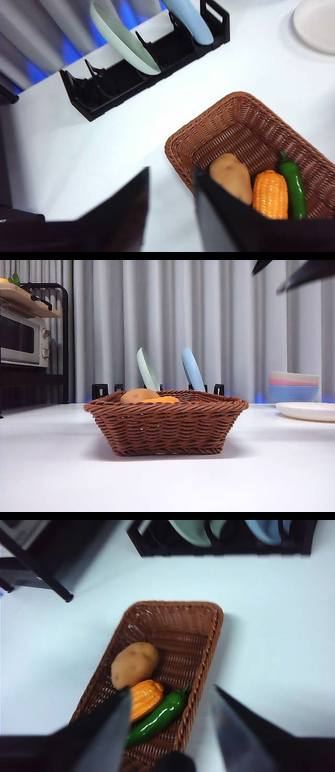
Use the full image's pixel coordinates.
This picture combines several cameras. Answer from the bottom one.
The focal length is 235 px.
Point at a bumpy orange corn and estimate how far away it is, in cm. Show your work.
Position in the image: (144, 699)
Edge pixels: (146, 714), (147, 680)
Apparent span = sqrt((147 - 146)^2 + (714 - 680)^2) = 34 px
True span: about 5.0 cm
Distance = focal length * true span / apparent span = 235 * 5.0 / 34 = 34.6 cm
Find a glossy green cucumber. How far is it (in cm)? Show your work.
Position in the image: (157, 718)
Edge pixels: (152, 710), (167, 726)
Apparent span = sqrt((167 - 152)^2 + (726 - 710)^2) = 22 px
True span: about 3.0 cm
Distance = focal length * true span / apparent span = 235 * 3.0 / 22 = 32.0 cm
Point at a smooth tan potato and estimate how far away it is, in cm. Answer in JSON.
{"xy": [134, 664], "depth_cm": 36.7}
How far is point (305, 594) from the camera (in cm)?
40.0
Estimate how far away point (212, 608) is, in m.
0.371
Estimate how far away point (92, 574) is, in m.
0.686
